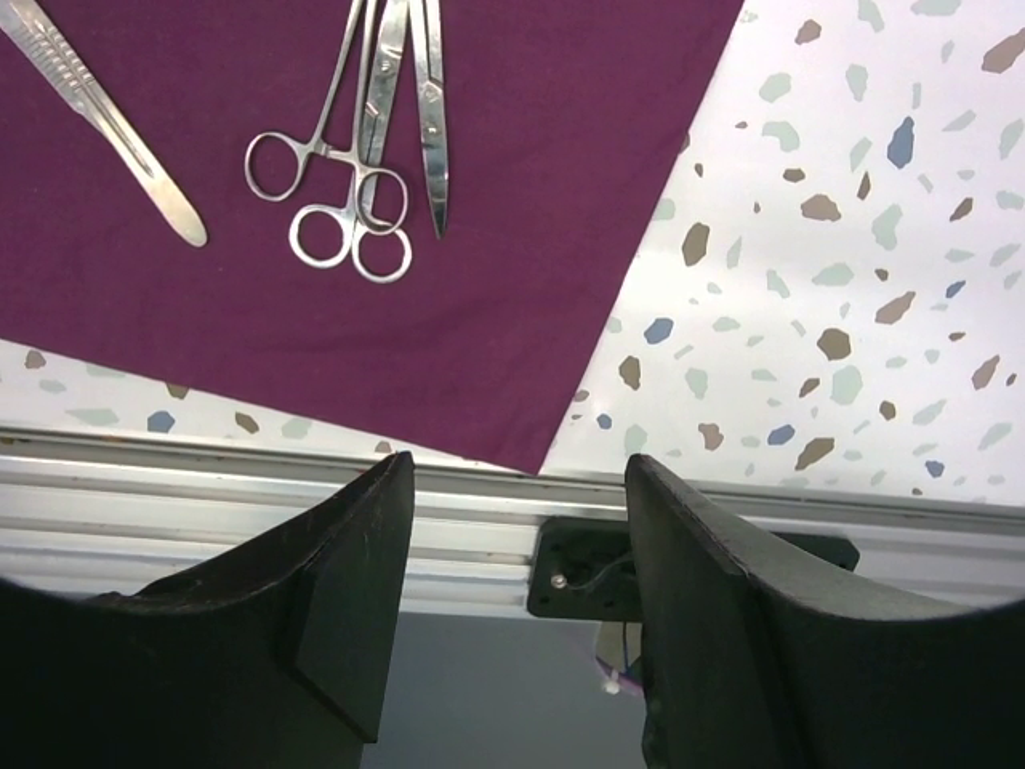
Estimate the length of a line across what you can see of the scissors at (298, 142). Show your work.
True span ≈ 5.6 cm
Endpoints: (250, 143), (383, 141)
Span in pixels = sqrt((383 - 250)^2 + (143 - 141)^2) = 133 px
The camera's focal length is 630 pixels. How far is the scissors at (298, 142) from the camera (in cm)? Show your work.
Distance = focal length * true span / span in pixels = 630 * 5.6 / 133 = 26.5 cm
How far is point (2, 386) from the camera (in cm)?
30.3
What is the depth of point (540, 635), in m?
0.400
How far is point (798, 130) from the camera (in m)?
0.281
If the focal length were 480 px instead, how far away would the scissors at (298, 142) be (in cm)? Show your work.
Distance = focal length * true span / span in pixels = 480 * 5.6 / 133 = 20.2 cm
